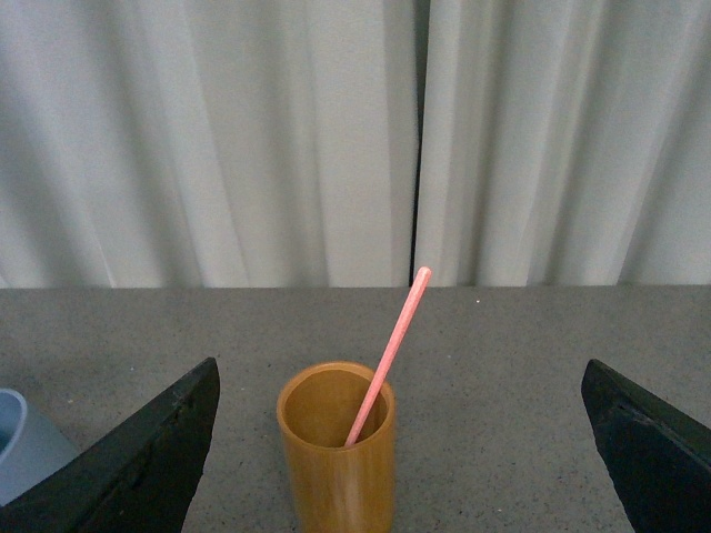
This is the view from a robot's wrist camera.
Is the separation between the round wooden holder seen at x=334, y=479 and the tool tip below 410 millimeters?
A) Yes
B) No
A

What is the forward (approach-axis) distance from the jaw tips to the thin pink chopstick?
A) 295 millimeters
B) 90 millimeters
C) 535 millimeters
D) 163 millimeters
D

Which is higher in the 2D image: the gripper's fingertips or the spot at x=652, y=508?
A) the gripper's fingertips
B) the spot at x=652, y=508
A

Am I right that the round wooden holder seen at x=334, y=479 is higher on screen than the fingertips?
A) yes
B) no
B

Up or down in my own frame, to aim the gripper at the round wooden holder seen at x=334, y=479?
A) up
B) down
B

